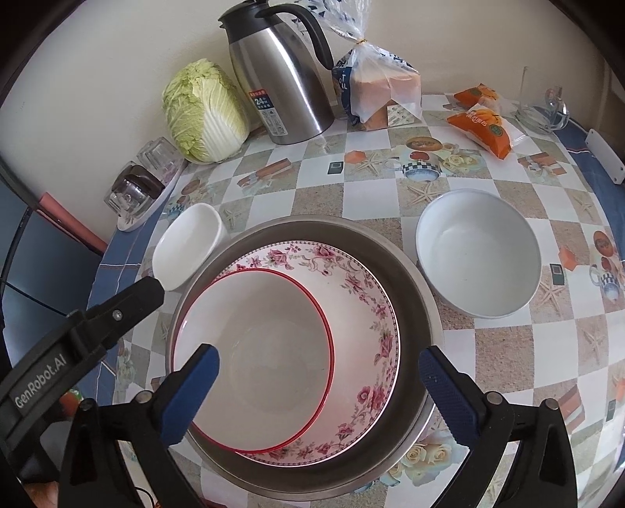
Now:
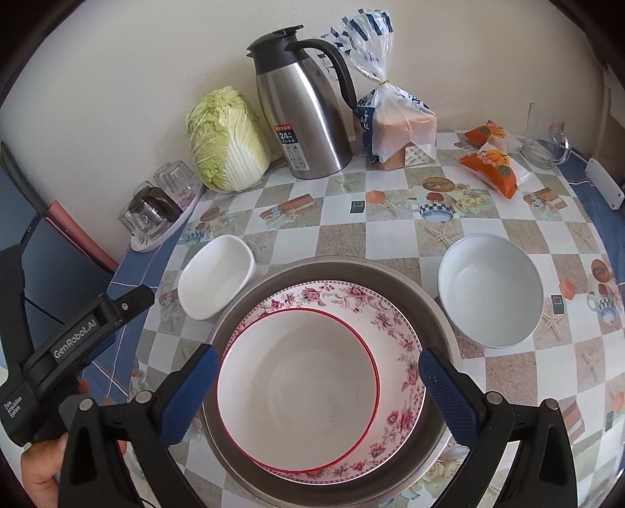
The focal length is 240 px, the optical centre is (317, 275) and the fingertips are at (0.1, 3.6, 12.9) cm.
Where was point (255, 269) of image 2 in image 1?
[224, 234]
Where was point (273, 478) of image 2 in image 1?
[239, 458]
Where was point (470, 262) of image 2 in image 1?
[455, 221]
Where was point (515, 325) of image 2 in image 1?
[509, 294]
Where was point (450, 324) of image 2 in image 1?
[430, 289]
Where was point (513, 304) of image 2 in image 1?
[506, 269]
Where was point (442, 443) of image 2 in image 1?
[421, 424]
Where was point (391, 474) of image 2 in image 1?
[360, 460]
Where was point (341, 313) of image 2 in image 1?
[308, 276]
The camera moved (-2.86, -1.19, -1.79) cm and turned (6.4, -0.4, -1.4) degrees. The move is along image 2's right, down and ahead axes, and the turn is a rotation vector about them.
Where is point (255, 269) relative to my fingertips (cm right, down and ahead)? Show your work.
Same point in image 1: (224, 234)
Lens distortion: too large to triangulate
Depth ≈ 26.6 cm
Right of the camera = (x − centre x) × depth / focal length = (255 − 317) × 26.6 / 240 = -6.9 cm
Down from the camera = (y − centre y) × depth / focal length = (269 − 275) × 26.6 / 240 = -0.7 cm
Offset = (right, down, depth) − fingertips = (-6.9, -0.7, 26.6) − (0.1, 3.6, 12.9) = (-7.0, -4.3, 13.7) cm
Between the fingers? no
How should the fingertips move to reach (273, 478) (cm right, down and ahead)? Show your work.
Same point in image 1: (239, 458)
Lens distortion: too large to triangulate
Depth ≈ 14.2 cm
Right of the camera ≈ -3.6 cm
Down from the camera ≈ 16.6 cm
Offset = (right, down, depth) − fingertips = (-3.6, 16.6, 14.2) − (0.1, 3.6, 12.9) = (-3.7, 13.0, 1.3) cm
Between the fingers? no
